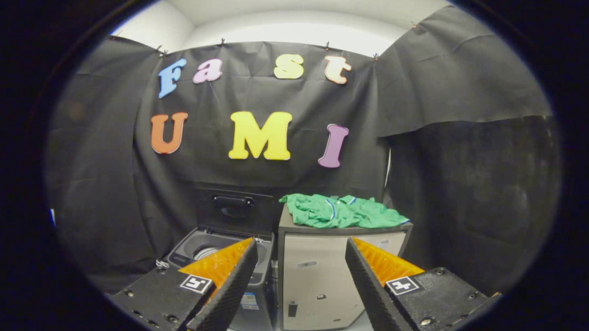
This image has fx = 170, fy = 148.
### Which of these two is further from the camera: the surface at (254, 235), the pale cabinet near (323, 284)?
The surface at (254, 235)

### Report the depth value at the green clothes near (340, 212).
485 millimetres

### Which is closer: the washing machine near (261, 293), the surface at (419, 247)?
The washing machine near (261, 293)

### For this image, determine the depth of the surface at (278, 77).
967 millimetres

